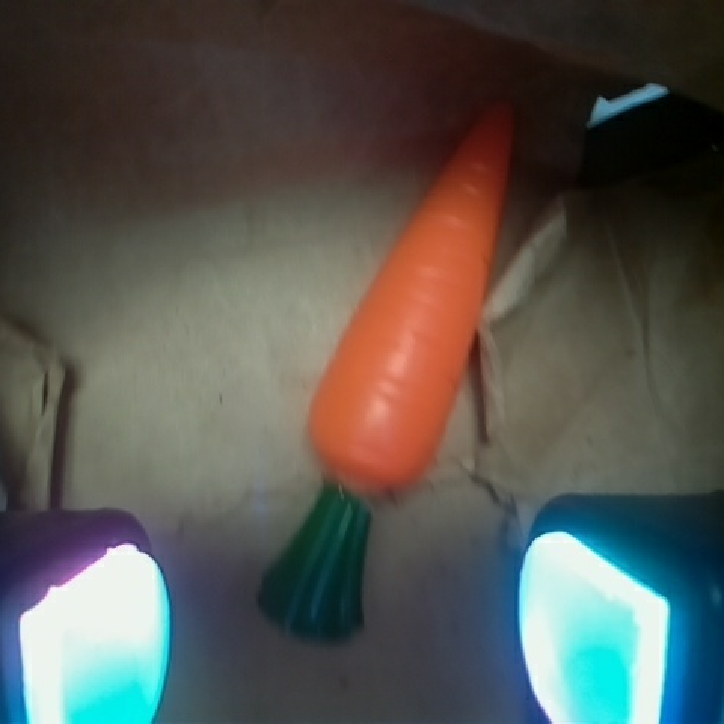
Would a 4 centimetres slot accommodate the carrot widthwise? Yes.
